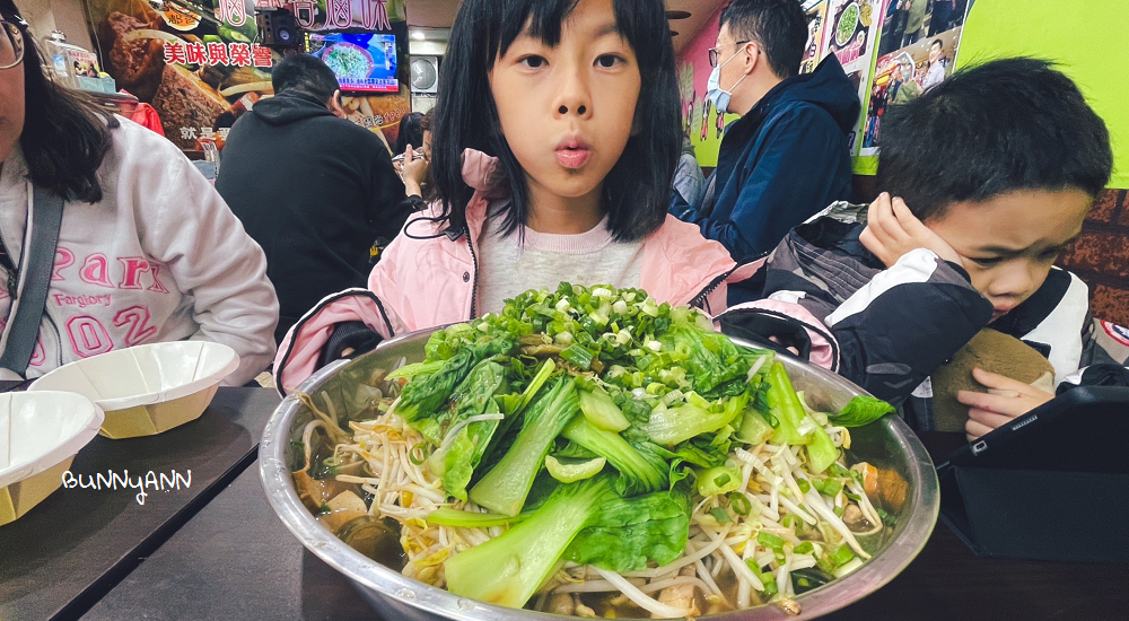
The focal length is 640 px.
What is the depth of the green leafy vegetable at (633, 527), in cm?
29.9
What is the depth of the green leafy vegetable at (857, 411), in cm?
36.1
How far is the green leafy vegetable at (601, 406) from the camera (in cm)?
32.2
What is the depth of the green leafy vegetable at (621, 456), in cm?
31.0
